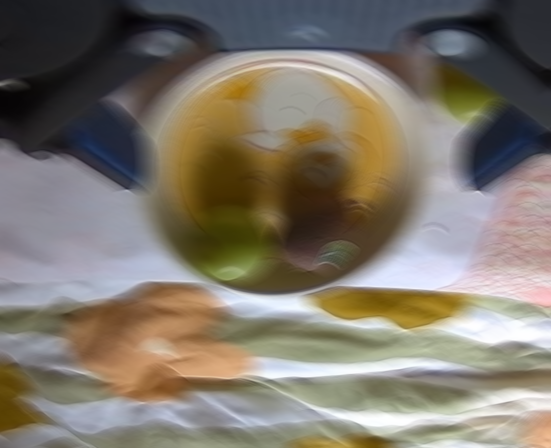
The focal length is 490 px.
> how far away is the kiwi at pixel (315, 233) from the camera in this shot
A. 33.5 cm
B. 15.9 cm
A
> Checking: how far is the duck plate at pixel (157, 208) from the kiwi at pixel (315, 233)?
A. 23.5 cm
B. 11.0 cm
B
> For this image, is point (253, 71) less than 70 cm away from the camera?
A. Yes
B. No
A
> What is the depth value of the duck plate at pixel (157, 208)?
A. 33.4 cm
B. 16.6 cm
A
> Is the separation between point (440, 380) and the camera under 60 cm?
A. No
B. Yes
A
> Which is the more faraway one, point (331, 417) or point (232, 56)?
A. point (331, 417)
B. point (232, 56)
A
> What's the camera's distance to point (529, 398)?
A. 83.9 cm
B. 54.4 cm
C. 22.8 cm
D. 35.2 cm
A
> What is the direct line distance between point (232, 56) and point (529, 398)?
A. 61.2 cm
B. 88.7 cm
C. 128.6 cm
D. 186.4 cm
B
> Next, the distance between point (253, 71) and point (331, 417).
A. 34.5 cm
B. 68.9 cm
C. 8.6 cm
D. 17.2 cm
B
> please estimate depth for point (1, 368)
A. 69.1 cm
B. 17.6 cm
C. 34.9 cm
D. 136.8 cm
A
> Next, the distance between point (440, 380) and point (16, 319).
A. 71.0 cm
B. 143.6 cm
A
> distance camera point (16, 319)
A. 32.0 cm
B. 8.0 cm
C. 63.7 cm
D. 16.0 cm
C
